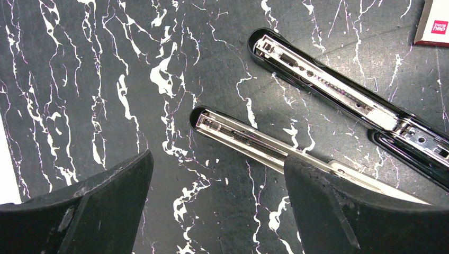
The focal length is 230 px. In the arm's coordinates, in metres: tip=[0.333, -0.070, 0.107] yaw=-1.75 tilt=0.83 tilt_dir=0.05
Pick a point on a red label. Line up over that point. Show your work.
Red label: pixel (437, 27)
Going straight down, the gripper lands at: (236, 141)
Gap right in the image ≈ 0.158 m
Gap up in the image ≈ 0.095 m
Image right, in the arm's axes = (cos(yaw), sin(yaw)) = (cos(-1.75), sin(-1.75)) = (-0.178, -0.984)
Image up, in the arm's axes = (-sin(yaw), cos(yaw)) = (0.984, -0.178)
Move = gap right × image right + gap up × image up = 0.158 × (-0.178, -0.984) + 0.095 × (0.984, -0.178) = (0.065, -0.172) m
Goal = tip + move = (0.333, -0.070) + (0.065, -0.172) = (0.398, -0.242) m
Length of the move = √(0.065² + (-0.172)²) = 0.184 m
Lined up before moving (within 0.02 m)? 0.184 ≥ 0.02, so no
